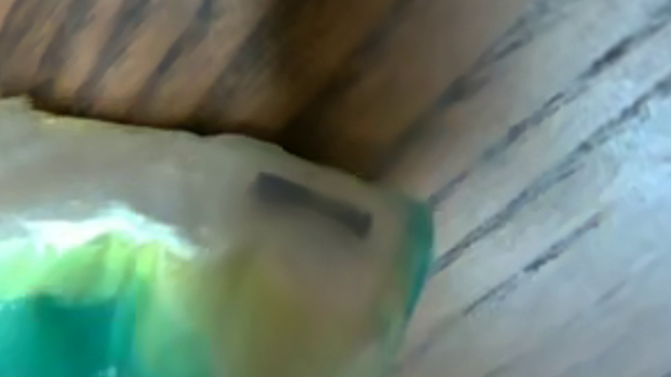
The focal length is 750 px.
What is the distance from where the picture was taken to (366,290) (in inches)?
3.21

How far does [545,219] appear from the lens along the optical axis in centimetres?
8.7

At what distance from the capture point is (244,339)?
7.6 centimetres

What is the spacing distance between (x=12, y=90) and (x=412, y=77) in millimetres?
44

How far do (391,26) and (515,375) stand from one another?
48 millimetres

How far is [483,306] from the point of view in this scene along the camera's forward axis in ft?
0.307

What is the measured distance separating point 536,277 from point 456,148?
1.9 centimetres

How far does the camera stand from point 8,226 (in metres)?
0.078

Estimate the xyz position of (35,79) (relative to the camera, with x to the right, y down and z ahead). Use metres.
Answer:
(-0.034, -0.012, 0.081)

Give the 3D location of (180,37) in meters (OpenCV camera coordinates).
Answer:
(-0.016, -0.016, 0.078)

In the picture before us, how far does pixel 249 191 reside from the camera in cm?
7.8

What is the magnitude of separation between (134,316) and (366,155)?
1.23 inches

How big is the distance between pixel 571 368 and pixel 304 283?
4.0 cm

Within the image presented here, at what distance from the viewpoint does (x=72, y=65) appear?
80 millimetres

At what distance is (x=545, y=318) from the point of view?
9.4 centimetres

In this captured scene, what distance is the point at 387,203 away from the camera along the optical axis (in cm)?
8.5

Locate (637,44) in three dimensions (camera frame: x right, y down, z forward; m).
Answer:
(0.028, -0.014, 0.078)
